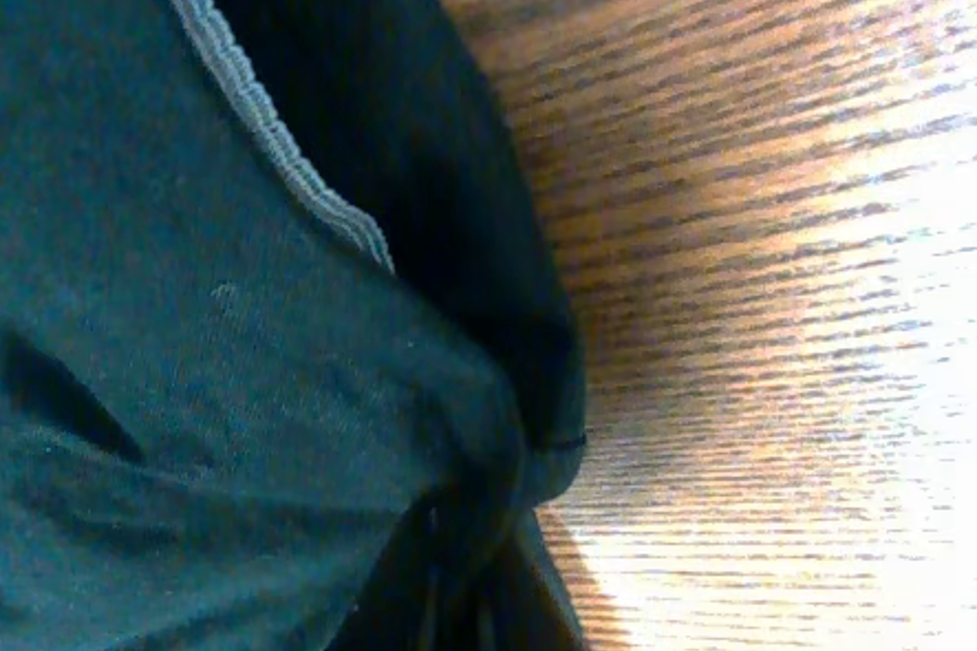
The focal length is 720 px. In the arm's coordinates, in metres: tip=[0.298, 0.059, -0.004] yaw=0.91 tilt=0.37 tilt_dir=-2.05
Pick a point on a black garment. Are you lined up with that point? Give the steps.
Black garment: at (164, 451)
Where the gripper would land: (463, 525)
Gap right in the picture ≈ -0.047 m
Gap up in the picture ≈ 0.002 m
Picture right, in the arm's axes = (cos(yaw), sin(yaw)) = (cos(0.91), sin(0.91)) = (0.614, 0.790)
Picture up, in the arm's axes = (-sin(yaw), cos(yaw)) = (-0.790, 0.614)
Move = gap right × picture right + gap up × picture up = -0.047 × (0.614, 0.790) + 0.002 × (-0.790, 0.614) = (-0.030, -0.036) m
Target = tip + move = (0.298, 0.059) + (-0.030, -0.036) = (0.268, 0.023) m
Distance to move = √((-0.030)² + (-0.036)²) = 0.047 m
Lined up (within 0.02 m)? 0.047 ≥ 0.02, so no
